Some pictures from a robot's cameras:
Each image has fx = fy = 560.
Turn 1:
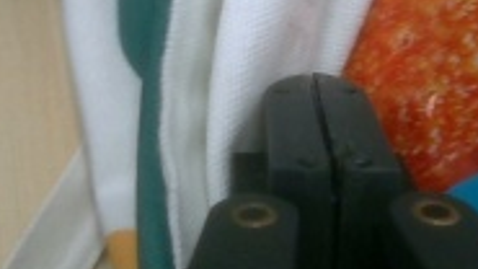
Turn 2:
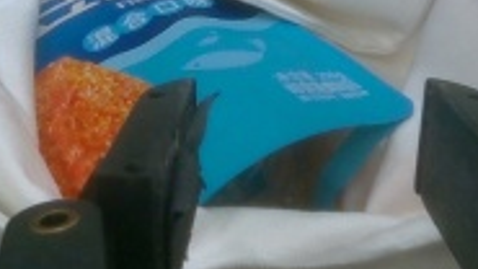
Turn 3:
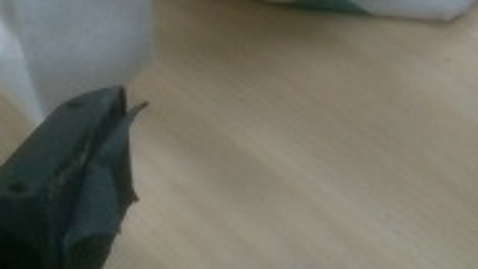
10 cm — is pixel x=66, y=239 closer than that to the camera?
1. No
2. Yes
2.
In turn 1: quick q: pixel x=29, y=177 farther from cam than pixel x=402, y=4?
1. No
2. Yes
2.
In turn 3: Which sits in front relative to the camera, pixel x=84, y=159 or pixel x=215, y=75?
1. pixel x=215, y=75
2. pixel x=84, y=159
2.
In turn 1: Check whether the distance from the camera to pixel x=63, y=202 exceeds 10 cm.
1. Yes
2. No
1.
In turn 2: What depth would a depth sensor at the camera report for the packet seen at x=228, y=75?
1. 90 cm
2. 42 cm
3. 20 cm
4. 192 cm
3.
